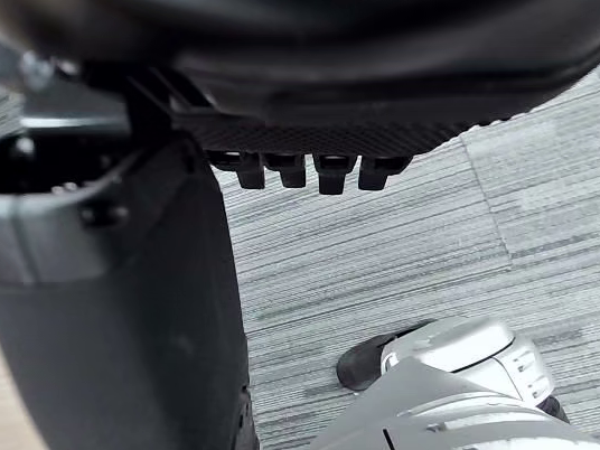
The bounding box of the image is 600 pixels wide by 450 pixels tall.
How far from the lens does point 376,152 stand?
0.08m

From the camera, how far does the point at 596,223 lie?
0.52 meters

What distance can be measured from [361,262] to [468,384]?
47.8 cm

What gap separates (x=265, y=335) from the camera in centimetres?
63.3

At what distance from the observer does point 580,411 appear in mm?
460

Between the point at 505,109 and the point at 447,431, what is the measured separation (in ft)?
0.29

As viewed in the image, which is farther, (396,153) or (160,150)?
(396,153)

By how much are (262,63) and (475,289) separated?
59.5 centimetres

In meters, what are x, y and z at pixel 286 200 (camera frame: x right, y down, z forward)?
(-0.028, -0.049, 0.697)

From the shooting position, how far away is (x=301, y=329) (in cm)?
61.6

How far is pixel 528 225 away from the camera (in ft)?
1.79

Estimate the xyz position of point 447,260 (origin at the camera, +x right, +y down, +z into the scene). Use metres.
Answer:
(0.256, 0.061, 0.572)

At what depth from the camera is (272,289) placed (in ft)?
2.15

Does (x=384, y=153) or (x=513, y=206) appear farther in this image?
(x=513, y=206)

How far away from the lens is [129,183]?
4.7 centimetres

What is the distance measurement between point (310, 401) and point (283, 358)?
8.5cm

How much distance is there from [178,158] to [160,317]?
24 millimetres

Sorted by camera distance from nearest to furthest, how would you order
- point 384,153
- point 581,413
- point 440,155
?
point 384,153, point 581,413, point 440,155

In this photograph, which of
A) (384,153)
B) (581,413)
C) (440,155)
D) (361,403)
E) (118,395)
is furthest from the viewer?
(440,155)

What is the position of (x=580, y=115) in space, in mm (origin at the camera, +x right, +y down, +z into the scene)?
(490, -191, 567)

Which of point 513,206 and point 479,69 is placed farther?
point 513,206

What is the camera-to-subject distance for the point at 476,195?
586 millimetres

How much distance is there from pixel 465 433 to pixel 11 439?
44.2 cm
